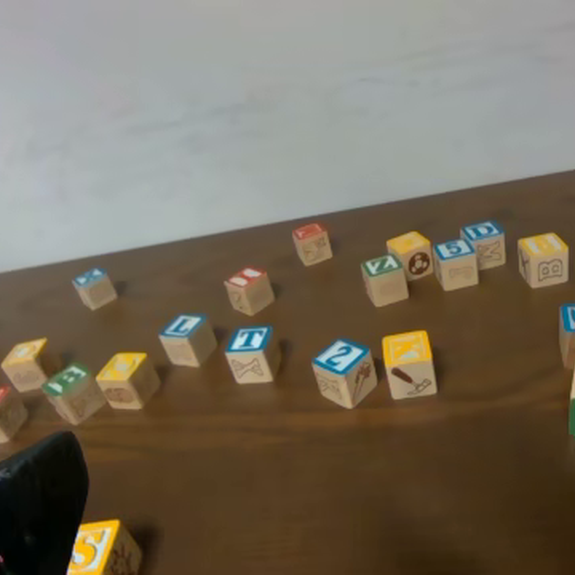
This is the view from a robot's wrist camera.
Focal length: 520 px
Would the green-faced cube at pixel (72,390) remain out ahead of the end effector after it moves 10 centimeters forward?
Yes.
How far left/right must the TCP travel to sit in line with the green-faced cube at pixel (72,390)?
Left by 19.7 centimeters.
Along the gripper's forward direction, how far do the fingertips have left to the yellow-faced cube at pixel (543,253)?
Approximately 30.4 centimeters.
